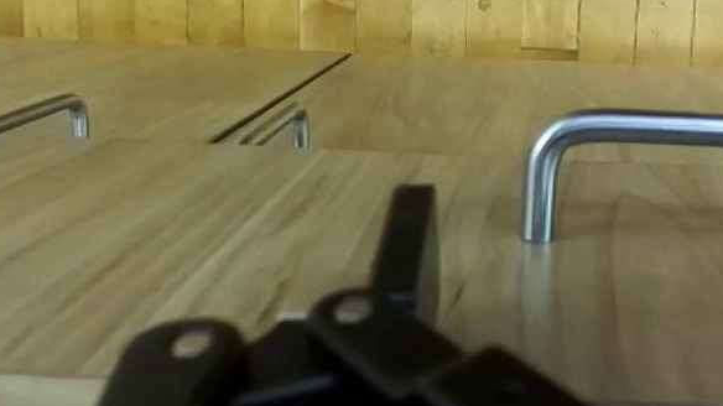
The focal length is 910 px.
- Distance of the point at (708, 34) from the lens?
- 0.871 m
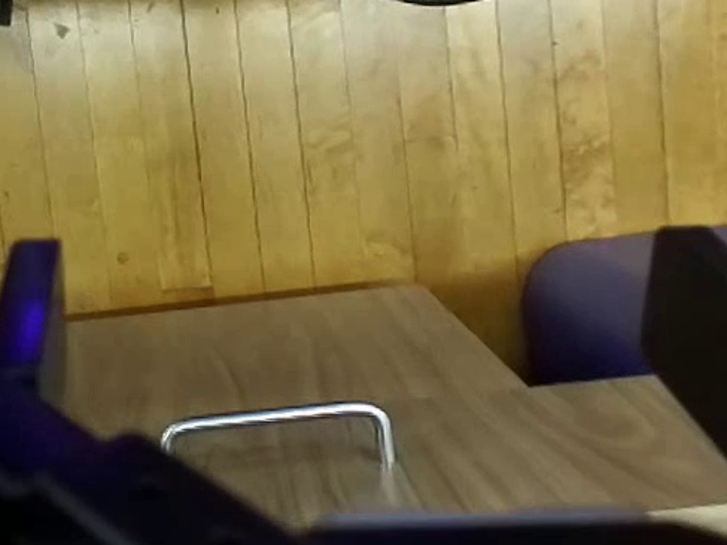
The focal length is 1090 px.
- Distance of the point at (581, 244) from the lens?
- 1.275 m
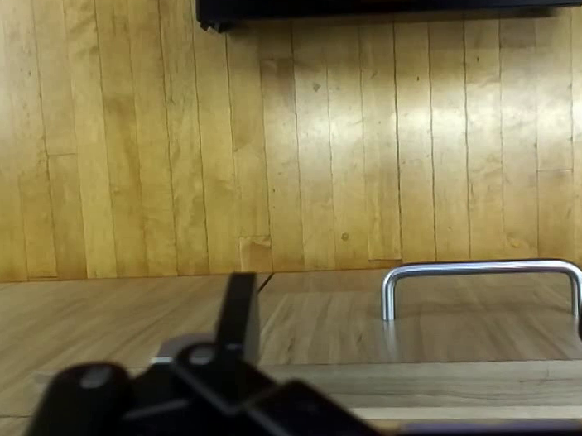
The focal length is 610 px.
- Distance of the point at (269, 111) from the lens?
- 1.053 m
